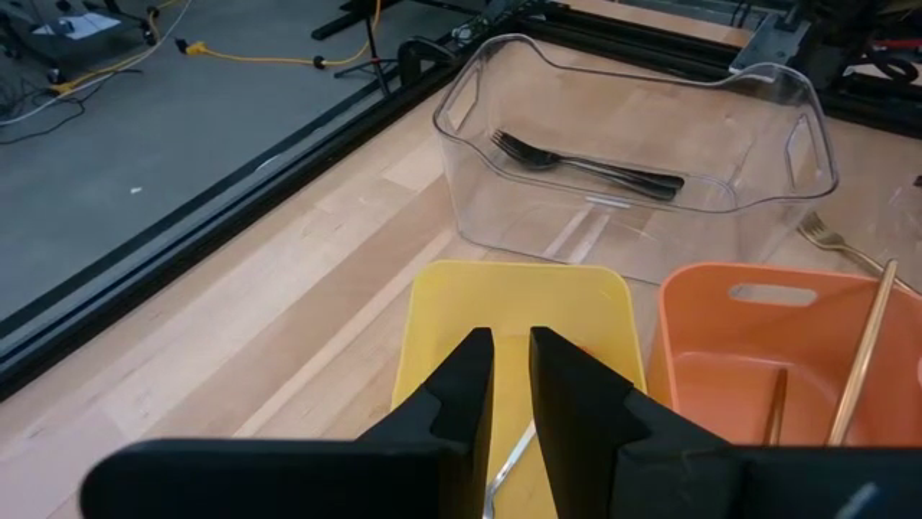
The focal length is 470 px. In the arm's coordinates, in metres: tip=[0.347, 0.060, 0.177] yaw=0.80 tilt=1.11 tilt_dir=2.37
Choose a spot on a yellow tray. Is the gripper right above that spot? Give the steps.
Yellow tray: at (510, 297)
Spot straight below the gripper: below the image
Gap right in the image: about 0.019 m
Gap up in the image: about 0.133 m
Image right, in the arm's axes = (cos(yaw), sin(yaw)) = (cos(0.80), sin(0.80)) = (0.697, 0.717)
Image up, in the arm's axes = (-sin(yaw), cos(yaw)) = (-0.717, 0.697)
Move = gap right * image right + gap up * image up = 0.019 * (0.697, 0.717) + 0.133 * (-0.717, 0.697) = (-0.082, 0.106) m
Target = tip + move = (0.347, 0.060) + (-0.082, 0.106) = (0.265, 0.166) m
Length of the move = sqrt((-0.082)^2 + 0.106^2) = 0.134 m
Lined up (within 0.02 m)? 0.134 >= 0.02, so no
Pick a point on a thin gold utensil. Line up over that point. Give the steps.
Thin gold utensil: at (817, 232)
Spot straight below the gripper: below the image
Gap right in the image: about 0.280 m
Gap up in the image: about 0.221 m
Image right, in the arm's axes = (cos(yaw), sin(yaw)) = (cos(0.80), sin(0.80)) = (0.697, 0.717)
Image up, in the arm's axes = (-sin(yaw), cos(yaw)) = (-0.717, 0.697)
Move = gap right * image right + gap up * image up = 0.280 * (0.697, 0.717) + 0.221 * (-0.717, 0.697) = (0.037, 0.355) m
Target = tip + move = (0.347, 0.060) + (0.037, 0.355) = (0.384, 0.415) m
Length of the move = sqrt(0.037^2 + 0.355^2) = 0.357 m
Already lined up (within 0.02 m)? 0.357 >= 0.02, so no
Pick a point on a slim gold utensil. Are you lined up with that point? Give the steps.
Slim gold utensil: at (850, 395)
Spot straight below the gripper: below the image
Gap right in the image: about 0.182 m
Gap up in the image: about 0.050 m
Image right, in the arm's axes = (cos(yaw), sin(yaw)) = (cos(0.80), sin(0.80)) = (0.697, 0.717)
Image up, in the arm's axes = (-sin(yaw), cos(yaw)) = (-0.717, 0.697)
Move = gap right * image right + gap up * image up = 0.182 * (0.697, 0.717) + 0.050 * (-0.717, 0.697) = (0.091, 0.165) m
Target = tip + move = (0.347, 0.060) + (0.091, 0.165) = (0.438, 0.225) m
Length of the move = sqrt(0.091^2 + 0.165^2) = 0.188 m
Lined up (within 0.02 m)? 0.188 >= 0.02, so no
